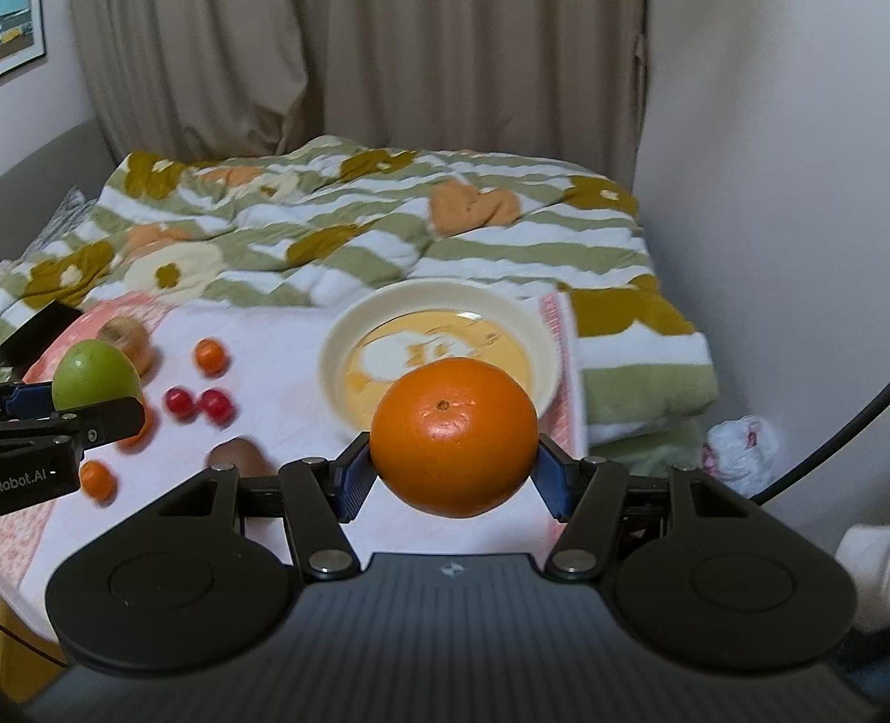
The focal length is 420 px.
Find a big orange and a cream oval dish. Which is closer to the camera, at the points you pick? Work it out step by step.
Big orange: at (455, 427), depth ≈ 11.3 cm
Cream oval dish: at (409, 325), depth ≈ 40.0 cm
Depths: 11.3 < 40.0
Closer to the camera: big orange
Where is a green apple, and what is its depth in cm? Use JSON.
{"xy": [94, 372], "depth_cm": 13.5}
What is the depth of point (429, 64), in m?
1.16
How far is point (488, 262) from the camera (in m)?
0.82
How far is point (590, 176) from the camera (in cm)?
111.5
